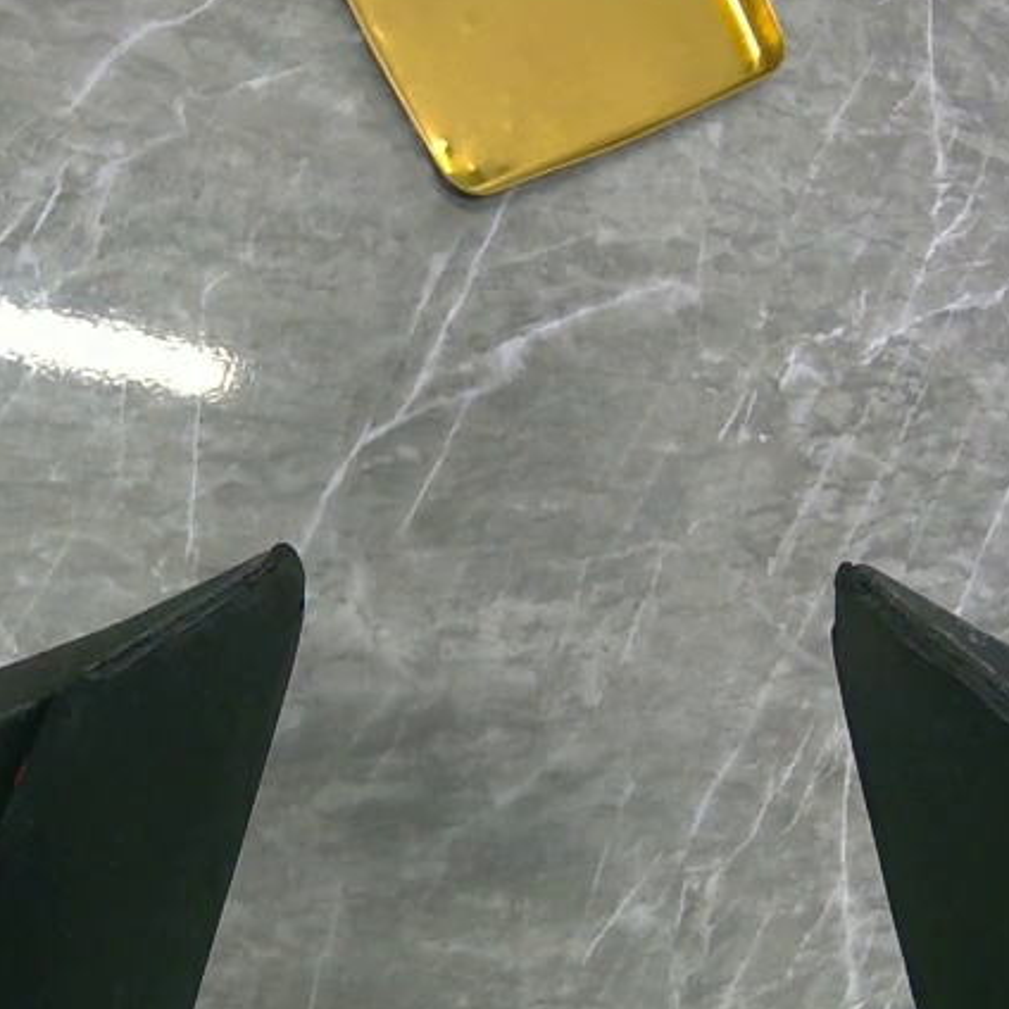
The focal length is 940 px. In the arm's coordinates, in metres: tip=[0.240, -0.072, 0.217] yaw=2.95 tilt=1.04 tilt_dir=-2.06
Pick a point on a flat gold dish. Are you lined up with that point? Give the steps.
Flat gold dish: at (536, 13)
Spot straight below the gripper: (336, 561)
Error right in the picture ≈ 0.069 m
Error up in the picture ≈ 0.220 m
Picture right, in the arm's axes = (cos(yaw), sin(yaw)) = (cos(2.95), sin(2.95)) = (-0.982, 0.190)
Picture up, in the arm's axes = (-sin(yaw), cos(yaw)) = (-0.190, -0.982)
Move = error right * picture right + error up * picture up = 0.069 * (-0.982, 0.190) + 0.220 * (-0.190, -0.982) = (-0.110, -0.203) m
Goal = tip + move = (0.240, -0.072) + (-0.110, -0.203) = (0.130, -0.275) m
Distance to move = sqrt((-0.110)^2 + (-0.203)^2) = 0.231 m
Lined up (within 0.02 m)? 0.231 >= 0.02, so no
